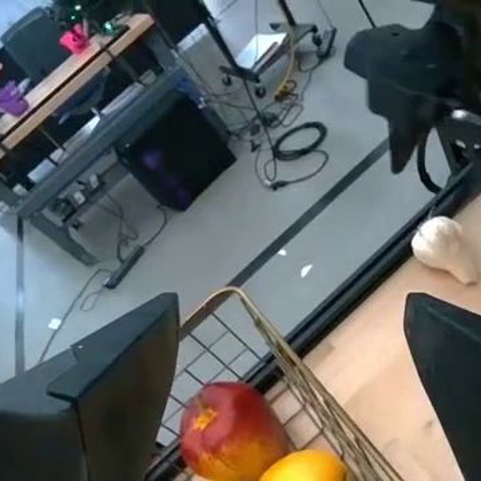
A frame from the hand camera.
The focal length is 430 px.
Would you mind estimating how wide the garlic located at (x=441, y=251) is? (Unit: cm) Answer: approx. 5.4 cm
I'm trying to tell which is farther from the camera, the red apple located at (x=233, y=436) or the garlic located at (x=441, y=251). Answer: the garlic
